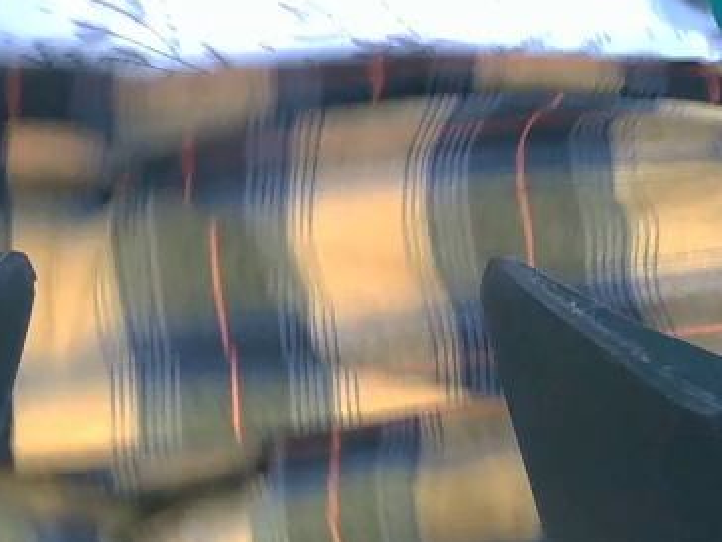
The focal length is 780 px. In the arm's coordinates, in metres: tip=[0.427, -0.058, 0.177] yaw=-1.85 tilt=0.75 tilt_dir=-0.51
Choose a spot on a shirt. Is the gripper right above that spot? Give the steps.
Shirt: pixel (278, 294)
Where the gripper would land: (181, 170)
Gap right in the image ≈ 0.034 m
Gap up in the image ≈ -0.045 m
Image right, in the arm's axes = (cos(yaw), sin(yaw)) = (cos(-1.85), sin(-1.85)) = (-0.276, -0.961)
Image up, in the arm's axes = (-sin(yaw), cos(yaw)) = (0.961, -0.276)
Move = gap right * image right + gap up * image up = 0.034 * (-0.276, -0.961) + (-0.045) * (0.961, -0.276) = (-0.053, -0.020) m
New position = tip + move = (0.427, -0.058) + (-0.053, -0.020) = (0.374, -0.078) m
Length of the move = sqrt((-0.053)^2 + (-0.020)^2) = 0.057 m
Lined up (within 0.02 m)? 0.057 >= 0.02, so no
